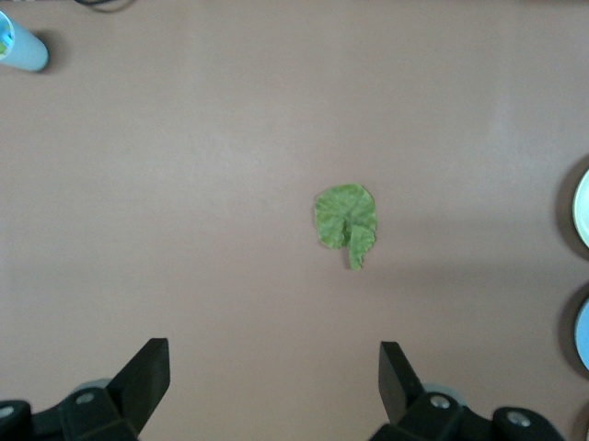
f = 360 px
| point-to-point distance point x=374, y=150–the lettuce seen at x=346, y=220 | 12.9 cm |
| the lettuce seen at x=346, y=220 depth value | 61.7 cm |
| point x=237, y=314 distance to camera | 65.1 cm |
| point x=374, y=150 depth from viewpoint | 60.5 cm |
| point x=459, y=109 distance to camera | 58.8 cm |
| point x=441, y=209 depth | 60.7 cm |
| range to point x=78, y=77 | 62.8 cm |
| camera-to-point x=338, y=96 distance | 60.0 cm |
